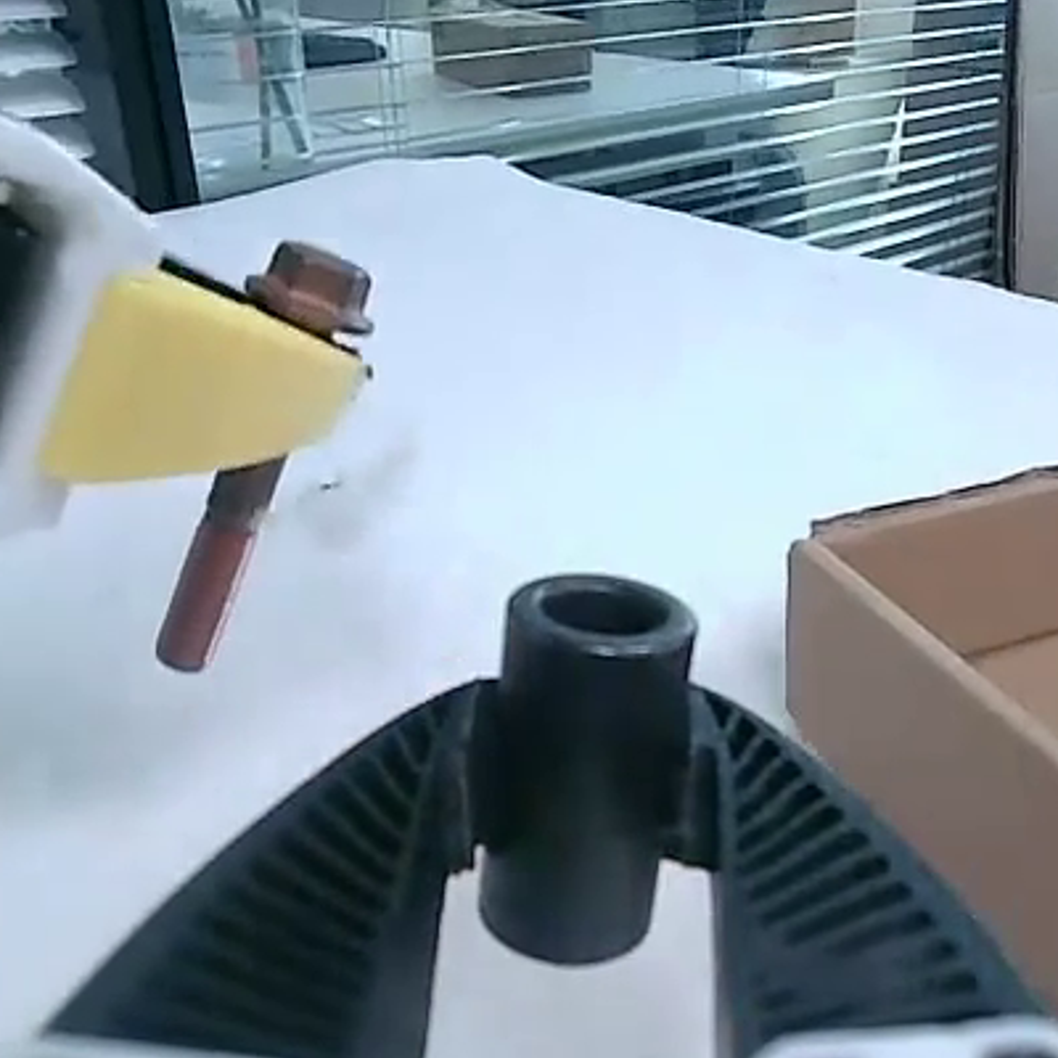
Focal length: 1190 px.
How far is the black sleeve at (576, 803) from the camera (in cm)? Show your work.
Actual span ~ 4.0 cm
Opposite edges: (550, 960), (614, 576)
Apparent span = sqrt((614 - 550)**2 + (960 - 576)**2) = 389 px
Depth = focal length * actual span / apparent span = 1190 * 4.0 / 389 = 12.2 cm
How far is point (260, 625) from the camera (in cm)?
26.9
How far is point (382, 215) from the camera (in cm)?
57.9
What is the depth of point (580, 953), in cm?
12.3
